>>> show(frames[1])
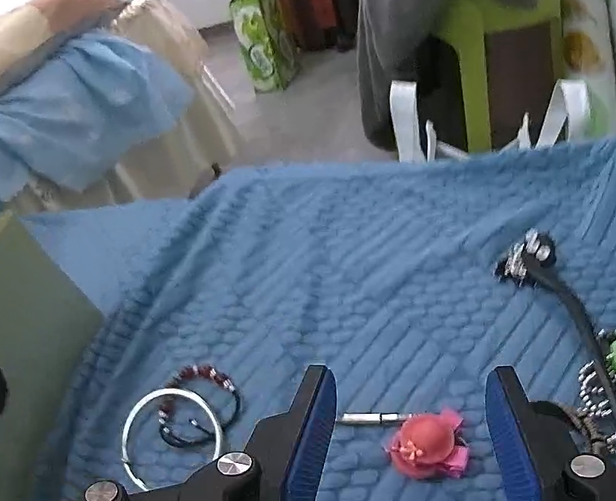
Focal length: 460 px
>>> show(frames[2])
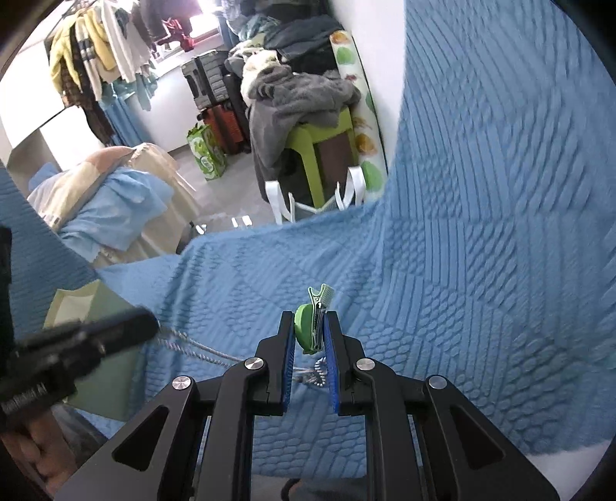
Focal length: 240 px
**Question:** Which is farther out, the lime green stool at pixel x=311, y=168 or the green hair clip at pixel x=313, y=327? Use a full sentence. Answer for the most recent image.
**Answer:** When the lime green stool at pixel x=311, y=168 and the green hair clip at pixel x=313, y=327 are compared by camera distance, the farther is the lime green stool.

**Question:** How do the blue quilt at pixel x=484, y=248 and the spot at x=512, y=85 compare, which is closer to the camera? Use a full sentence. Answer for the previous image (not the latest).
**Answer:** Looking at the blue quilt at pixel x=484, y=248 and the spot at x=512, y=85, the camera sits closer to the blue quilt at pixel x=484, y=248.

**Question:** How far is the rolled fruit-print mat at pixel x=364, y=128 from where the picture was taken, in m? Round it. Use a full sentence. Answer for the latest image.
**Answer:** Seen from the camera, the rolled fruit-print mat at pixel x=364, y=128 lies at a depth of 0.68 meters.

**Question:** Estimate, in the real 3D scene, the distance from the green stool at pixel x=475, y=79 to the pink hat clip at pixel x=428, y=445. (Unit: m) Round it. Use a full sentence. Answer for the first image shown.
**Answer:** The 3D distance between the green stool at pixel x=475, y=79 and the pink hat clip at pixel x=428, y=445 comes to 0.58 meters.

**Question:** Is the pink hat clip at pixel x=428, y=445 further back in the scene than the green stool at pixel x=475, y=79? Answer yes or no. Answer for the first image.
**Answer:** No.

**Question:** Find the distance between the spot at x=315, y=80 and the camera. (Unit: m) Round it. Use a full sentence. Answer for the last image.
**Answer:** The picture puts the spot at x=315, y=80 at a depth of 0.57 meters.

